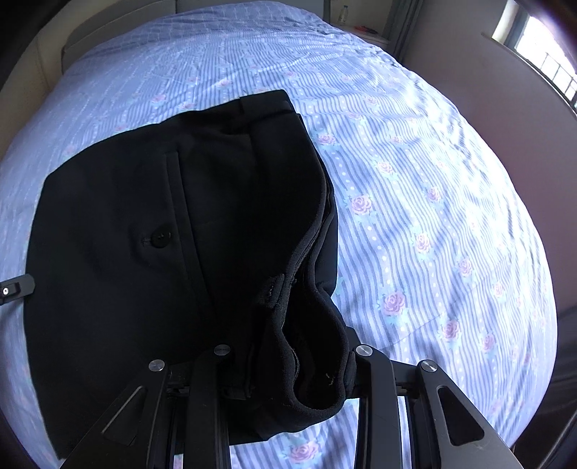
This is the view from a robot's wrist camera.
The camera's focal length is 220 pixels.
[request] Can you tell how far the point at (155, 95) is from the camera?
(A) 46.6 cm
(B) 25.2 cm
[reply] B
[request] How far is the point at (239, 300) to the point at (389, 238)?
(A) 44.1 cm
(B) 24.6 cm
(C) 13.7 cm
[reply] C
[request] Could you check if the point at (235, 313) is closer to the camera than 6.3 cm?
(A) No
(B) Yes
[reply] A
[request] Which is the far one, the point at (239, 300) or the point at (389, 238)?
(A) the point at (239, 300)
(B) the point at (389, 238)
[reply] B
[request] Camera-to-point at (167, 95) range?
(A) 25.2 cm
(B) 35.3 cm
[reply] A
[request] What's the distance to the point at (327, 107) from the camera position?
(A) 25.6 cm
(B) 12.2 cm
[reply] A
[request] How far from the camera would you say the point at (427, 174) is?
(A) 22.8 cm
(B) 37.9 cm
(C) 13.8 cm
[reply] A
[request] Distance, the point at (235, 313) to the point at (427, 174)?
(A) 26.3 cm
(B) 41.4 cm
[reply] A
